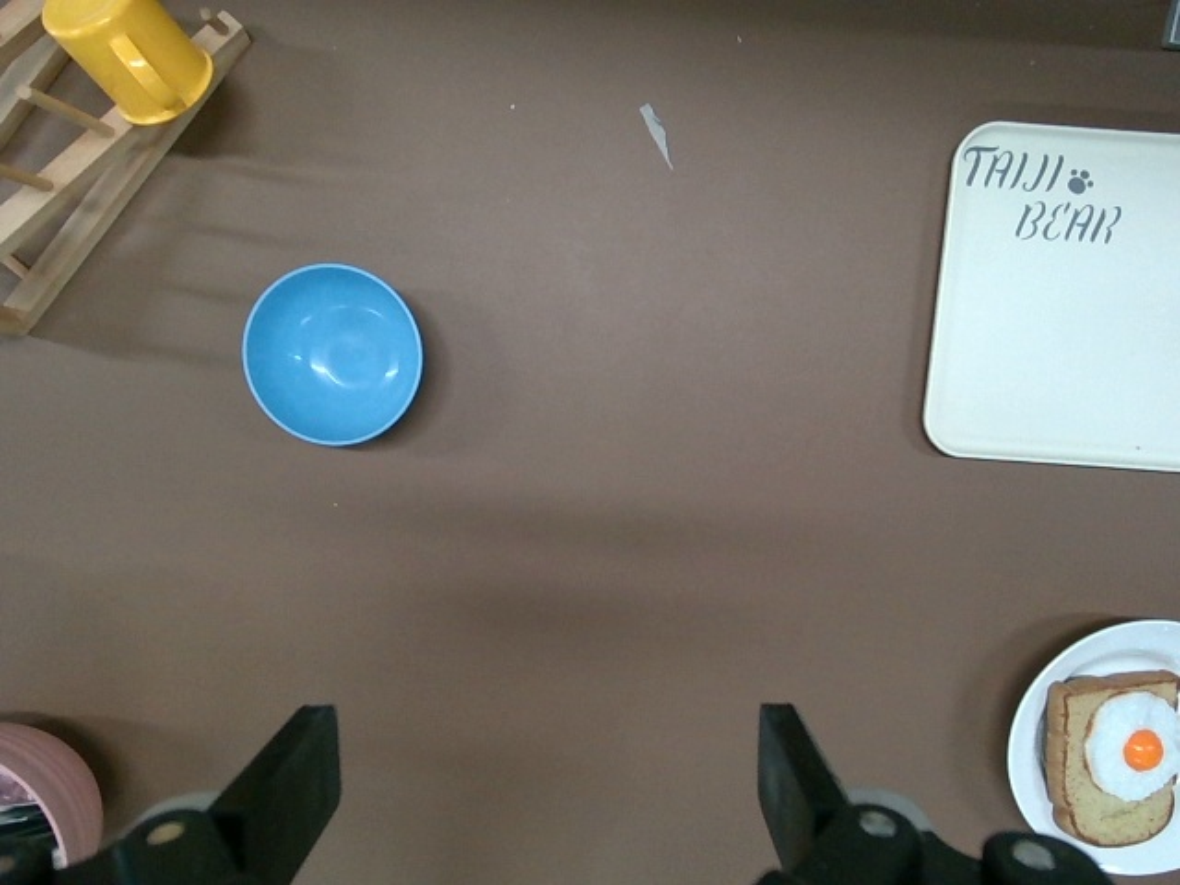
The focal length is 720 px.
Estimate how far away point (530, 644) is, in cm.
60.7
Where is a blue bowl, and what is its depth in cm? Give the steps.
Pixel: (329, 340)
Edge pixels: (332, 264), (332, 445)
Span in pixels = 445 - 264 = 181 px
Physical span ≈ 13.5 cm
Distance = focal length × physical span / span in pixels = 720 × 13.5 / 181 = 53.7 cm
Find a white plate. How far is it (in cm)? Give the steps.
Pixel: (1055, 354)
Edge pixels: (1050, 461), (1073, 128)
Span in pixels = √((1073 - 1050)² + (461 - 128)²) = 334 px
Physical span ≈ 26.2 cm
Distance = focal length × physical span / span in pixels = 720 × 26.2 / 334 = 56.5 cm
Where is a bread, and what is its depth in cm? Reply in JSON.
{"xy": [1109, 821], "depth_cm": 57.8}
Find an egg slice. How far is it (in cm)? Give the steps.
Pixel: (1132, 742)
Edge pixels: (1132, 692), (1132, 801)
Span in pixels = 801 - 692 = 109 px
Physical span ≈ 9.0 cm
Distance = focal length × physical span / span in pixels = 720 × 9.0 / 109 = 59.4 cm
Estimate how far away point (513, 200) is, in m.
0.567
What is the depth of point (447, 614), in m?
0.604
